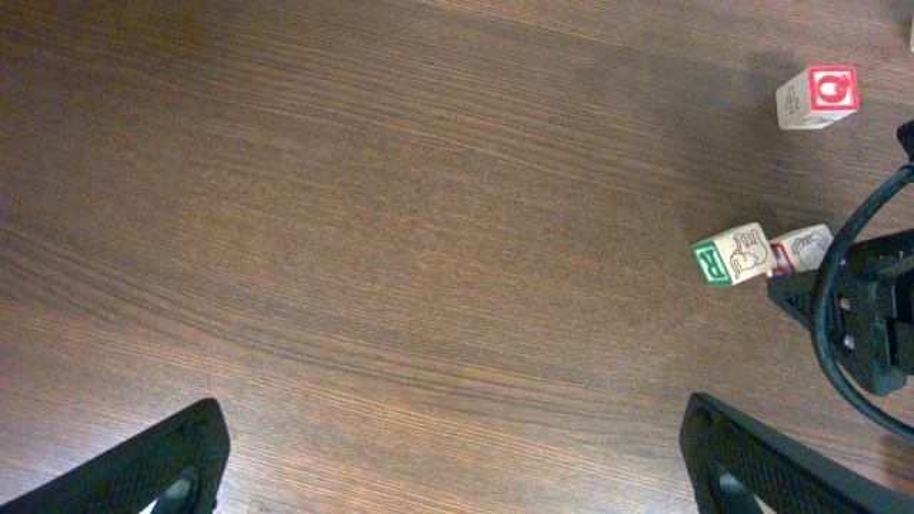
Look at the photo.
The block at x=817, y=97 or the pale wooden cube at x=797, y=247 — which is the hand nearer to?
The pale wooden cube
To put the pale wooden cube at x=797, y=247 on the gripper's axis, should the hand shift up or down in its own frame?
Down
